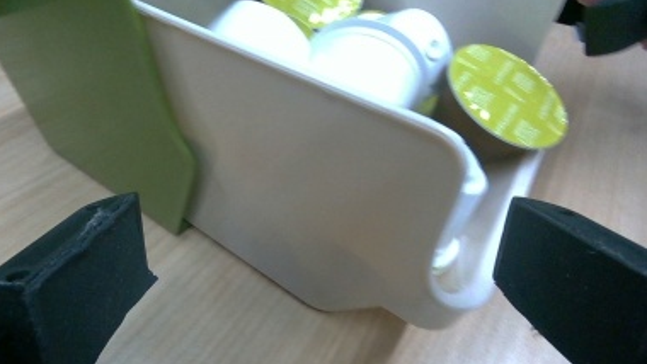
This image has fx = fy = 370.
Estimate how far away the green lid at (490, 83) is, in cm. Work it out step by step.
Actual span ≈ 5.2 cm
Endpoints: (455, 53), (557, 140)
Apparent span = √((557 - 455)² + (140 - 53)²) = 134 px
Depth = focal length × actual span / apparent span = 370 × 5.2 / 134 = 14.4 cm
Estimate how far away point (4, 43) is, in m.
0.172
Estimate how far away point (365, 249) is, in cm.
11.2
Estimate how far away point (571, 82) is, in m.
0.299
